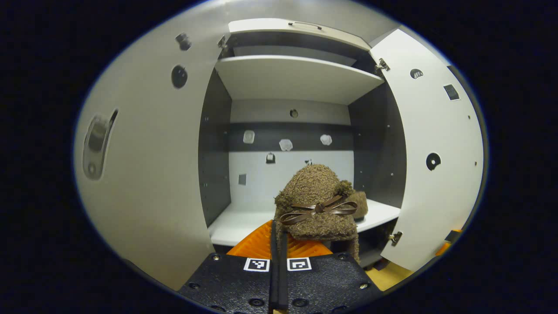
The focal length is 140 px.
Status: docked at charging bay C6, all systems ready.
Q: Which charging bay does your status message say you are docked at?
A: I am docked at charging bay C6.
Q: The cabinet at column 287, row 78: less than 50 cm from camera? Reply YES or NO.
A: YES
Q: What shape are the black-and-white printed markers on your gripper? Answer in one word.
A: Square
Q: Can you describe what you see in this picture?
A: I see a fuzzy item with a bow held in front of an open cabinet with its doors swung out to both sides and shelves inside.
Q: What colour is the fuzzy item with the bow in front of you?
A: The fuzzy item is brown.
